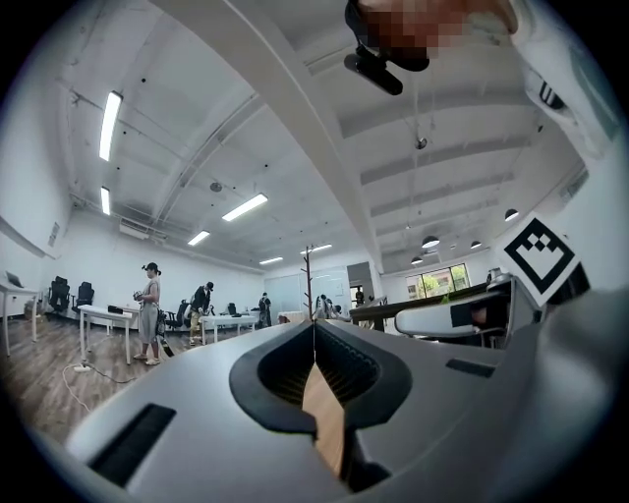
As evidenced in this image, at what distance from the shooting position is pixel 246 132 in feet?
6.677

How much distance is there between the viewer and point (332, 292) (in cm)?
595.3

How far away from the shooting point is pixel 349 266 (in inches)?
238.80

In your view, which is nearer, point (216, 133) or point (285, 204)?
point (216, 133)

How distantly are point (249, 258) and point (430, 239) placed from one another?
7.226 meters

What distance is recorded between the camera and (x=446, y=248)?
5.728m

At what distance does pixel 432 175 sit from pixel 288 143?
3926 mm

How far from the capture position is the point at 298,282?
6.600 m

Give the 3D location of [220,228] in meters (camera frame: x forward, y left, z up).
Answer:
(4.799, 3.363, 0.791)

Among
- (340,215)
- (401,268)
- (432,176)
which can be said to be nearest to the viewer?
(432,176)

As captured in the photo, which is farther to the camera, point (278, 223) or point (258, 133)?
point (278, 223)

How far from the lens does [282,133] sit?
218.8 centimetres

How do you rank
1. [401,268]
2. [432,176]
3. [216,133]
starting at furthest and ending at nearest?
[401,268], [432,176], [216,133]

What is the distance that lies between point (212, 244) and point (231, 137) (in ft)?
15.260

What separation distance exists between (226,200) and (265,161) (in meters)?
1.717

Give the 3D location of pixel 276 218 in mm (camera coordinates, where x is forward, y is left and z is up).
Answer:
(4707, 1226, 1041)

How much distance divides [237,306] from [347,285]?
16.585ft

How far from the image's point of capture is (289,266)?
7016mm

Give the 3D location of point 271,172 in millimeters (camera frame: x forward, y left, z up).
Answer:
(3025, 947, 1744)

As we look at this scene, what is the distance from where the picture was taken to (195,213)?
148.92 inches

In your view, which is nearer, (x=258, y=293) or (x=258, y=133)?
(x=258, y=133)

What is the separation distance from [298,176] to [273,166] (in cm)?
61.9

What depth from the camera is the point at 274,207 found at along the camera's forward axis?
4236mm
